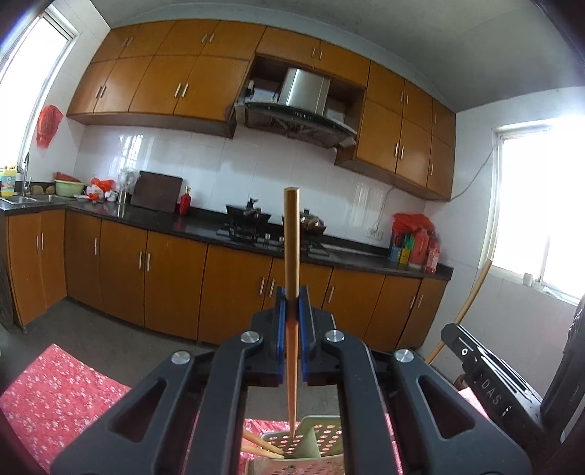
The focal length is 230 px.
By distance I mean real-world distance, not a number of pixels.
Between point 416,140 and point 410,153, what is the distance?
0.493 ft

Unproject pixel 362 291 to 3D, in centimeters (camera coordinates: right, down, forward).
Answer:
(46.8, 34.9, 142.1)

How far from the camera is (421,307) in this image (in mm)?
1566

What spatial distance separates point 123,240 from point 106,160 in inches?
41.30

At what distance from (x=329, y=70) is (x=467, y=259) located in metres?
1.871

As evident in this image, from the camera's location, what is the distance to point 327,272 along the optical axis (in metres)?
1.349

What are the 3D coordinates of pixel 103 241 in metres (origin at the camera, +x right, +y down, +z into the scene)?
(-1.177, 0.017, 1.038)

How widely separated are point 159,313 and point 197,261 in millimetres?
453

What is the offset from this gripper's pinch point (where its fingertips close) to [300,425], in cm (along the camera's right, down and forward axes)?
(1.1, 19.5, 7.5)

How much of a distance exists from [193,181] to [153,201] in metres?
0.371

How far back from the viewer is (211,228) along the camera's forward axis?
4.589ft

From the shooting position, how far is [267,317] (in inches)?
3.68

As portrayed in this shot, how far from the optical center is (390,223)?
2.021m

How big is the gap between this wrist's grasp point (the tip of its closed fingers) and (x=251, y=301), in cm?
122.8

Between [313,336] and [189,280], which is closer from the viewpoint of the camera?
[313,336]

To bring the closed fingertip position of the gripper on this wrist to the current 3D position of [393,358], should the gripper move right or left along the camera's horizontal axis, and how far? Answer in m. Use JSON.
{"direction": "right", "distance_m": 0.036}

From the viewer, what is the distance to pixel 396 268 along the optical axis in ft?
5.036

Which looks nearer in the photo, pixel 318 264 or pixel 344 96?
pixel 318 264

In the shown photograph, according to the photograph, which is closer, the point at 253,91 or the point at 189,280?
the point at 189,280

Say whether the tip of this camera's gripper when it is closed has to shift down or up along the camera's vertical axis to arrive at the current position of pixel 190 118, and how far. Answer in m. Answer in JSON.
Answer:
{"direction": "up", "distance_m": 0.844}

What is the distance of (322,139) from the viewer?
63.23 inches

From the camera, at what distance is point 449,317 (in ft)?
4.915

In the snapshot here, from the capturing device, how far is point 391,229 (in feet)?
6.667

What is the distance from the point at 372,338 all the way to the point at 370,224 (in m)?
1.010

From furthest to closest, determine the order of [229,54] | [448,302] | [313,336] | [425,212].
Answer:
[425,212], [448,302], [229,54], [313,336]

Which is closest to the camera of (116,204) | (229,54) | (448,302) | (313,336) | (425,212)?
(313,336)

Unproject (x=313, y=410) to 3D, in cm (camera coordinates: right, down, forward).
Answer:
(11.5, 92.9, 94.8)
